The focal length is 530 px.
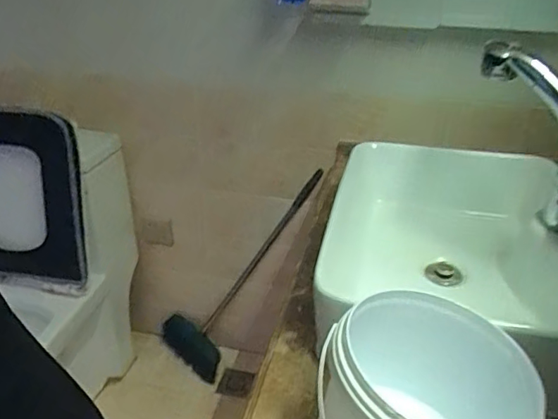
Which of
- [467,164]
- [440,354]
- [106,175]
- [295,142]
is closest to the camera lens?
[440,354]

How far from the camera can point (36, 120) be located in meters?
1.18

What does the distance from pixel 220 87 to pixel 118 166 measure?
358mm

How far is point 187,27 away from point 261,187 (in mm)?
435

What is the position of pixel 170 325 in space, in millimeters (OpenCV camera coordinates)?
(-334, 355, 1614)

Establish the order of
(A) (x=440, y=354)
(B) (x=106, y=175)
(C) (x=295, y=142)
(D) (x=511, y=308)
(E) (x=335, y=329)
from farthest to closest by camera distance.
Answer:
(B) (x=106, y=175), (C) (x=295, y=142), (D) (x=511, y=308), (A) (x=440, y=354), (E) (x=335, y=329)

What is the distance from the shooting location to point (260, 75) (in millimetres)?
1219

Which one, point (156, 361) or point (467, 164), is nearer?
point (467, 164)

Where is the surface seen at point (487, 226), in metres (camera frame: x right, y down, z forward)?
(0.392, 0.032, 0.988)

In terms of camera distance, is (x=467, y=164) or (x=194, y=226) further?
(x=194, y=226)

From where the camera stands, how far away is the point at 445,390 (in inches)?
23.69

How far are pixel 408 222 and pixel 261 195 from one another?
414mm

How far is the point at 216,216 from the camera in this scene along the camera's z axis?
1448 mm

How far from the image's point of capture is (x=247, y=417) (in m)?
0.66

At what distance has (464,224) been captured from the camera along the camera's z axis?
1.03m

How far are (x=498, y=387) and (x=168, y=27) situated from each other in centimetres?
112.9

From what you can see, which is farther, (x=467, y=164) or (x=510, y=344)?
(x=467, y=164)

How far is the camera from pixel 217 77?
130.6 cm

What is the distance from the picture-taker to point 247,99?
127.4 cm

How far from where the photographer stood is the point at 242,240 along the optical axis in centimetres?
146.8

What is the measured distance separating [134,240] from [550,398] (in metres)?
1.10

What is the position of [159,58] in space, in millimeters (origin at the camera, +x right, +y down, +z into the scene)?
(-312, -395, 1375)

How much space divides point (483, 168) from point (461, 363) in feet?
1.60
